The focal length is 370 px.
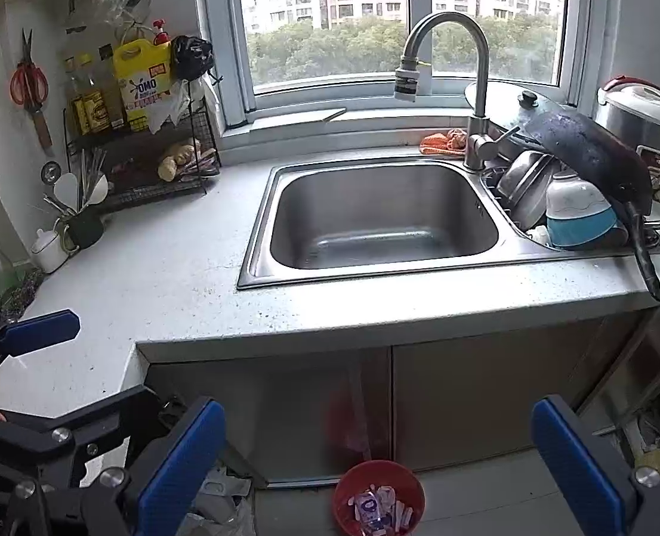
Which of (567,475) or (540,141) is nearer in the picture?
(567,475)

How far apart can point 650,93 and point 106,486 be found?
2.800 feet

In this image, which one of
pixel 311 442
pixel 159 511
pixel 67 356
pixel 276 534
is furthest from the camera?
pixel 276 534

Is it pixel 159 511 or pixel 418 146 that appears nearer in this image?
pixel 159 511

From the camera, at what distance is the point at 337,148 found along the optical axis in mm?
734

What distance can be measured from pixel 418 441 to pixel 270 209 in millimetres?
507

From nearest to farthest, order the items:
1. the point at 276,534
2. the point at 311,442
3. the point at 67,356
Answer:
the point at 67,356 → the point at 311,442 → the point at 276,534

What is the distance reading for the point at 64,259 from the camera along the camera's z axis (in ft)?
1.85

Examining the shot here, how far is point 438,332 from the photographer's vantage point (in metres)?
0.38

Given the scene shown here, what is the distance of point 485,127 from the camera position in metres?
0.58

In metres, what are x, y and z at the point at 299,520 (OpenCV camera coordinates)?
(-0.104, 0.681, 0.822)

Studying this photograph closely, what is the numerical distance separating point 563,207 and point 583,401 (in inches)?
18.17

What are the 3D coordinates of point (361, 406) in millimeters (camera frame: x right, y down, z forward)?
(45, 208, 523)

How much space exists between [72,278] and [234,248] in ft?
1.07

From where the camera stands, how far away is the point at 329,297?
40.6 centimetres

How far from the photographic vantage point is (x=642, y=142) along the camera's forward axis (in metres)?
0.46

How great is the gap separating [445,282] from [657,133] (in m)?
0.53

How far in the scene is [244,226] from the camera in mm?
545

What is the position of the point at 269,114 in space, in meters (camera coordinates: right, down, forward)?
(-0.143, -0.345, 0.764)

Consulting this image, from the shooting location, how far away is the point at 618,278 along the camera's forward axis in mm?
363

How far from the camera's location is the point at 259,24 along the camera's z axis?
66.9 centimetres

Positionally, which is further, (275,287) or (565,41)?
(565,41)

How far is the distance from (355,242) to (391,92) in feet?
1.15
